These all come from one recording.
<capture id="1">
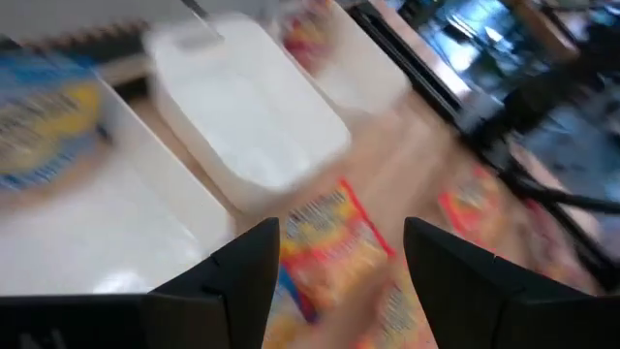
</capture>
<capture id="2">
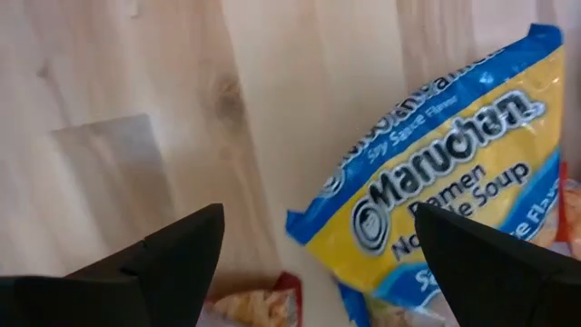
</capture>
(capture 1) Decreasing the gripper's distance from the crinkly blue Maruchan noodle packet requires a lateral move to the left.
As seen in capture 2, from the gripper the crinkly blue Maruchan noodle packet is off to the right.
